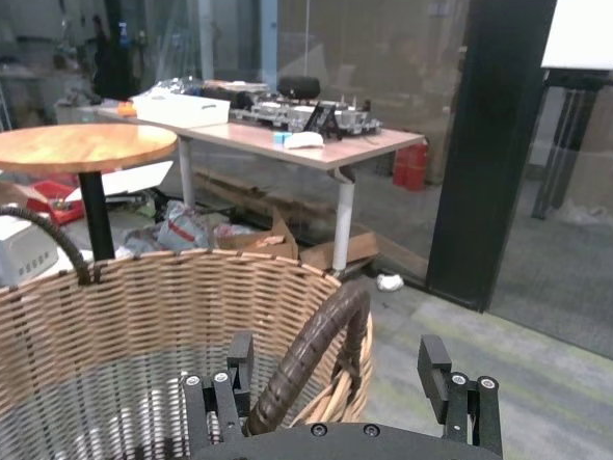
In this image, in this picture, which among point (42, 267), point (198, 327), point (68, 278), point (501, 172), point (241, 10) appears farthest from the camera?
point (241, 10)

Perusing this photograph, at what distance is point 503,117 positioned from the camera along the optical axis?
1.51 m

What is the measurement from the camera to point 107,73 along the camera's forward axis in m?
3.31

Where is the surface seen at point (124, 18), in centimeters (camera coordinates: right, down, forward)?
(-131.1, -152.5, 295.7)

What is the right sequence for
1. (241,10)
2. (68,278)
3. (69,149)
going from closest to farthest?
(68,278) → (69,149) → (241,10)

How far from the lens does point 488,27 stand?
1453 millimetres

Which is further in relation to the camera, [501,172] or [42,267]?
[42,267]

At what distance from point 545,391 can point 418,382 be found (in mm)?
442

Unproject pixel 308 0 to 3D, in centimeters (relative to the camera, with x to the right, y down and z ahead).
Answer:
(0.8, -107.9, 193.1)

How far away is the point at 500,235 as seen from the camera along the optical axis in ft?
5.42

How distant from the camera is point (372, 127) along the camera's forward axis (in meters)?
1.63

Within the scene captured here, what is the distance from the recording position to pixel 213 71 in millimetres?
2539

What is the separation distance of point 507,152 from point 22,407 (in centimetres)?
161.2

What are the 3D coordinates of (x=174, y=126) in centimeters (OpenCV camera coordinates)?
(-53.2, -41.7, 165.5)

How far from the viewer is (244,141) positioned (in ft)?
4.70

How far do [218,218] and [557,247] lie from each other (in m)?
1.85

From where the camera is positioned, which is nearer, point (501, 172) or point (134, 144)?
point (134, 144)

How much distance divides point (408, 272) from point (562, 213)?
28.42 inches

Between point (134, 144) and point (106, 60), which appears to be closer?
point (134, 144)

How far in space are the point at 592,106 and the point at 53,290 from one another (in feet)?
5.29

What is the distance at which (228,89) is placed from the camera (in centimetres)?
190.3

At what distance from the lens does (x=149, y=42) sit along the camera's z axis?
9.374 ft

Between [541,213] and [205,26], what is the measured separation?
210.9 cm
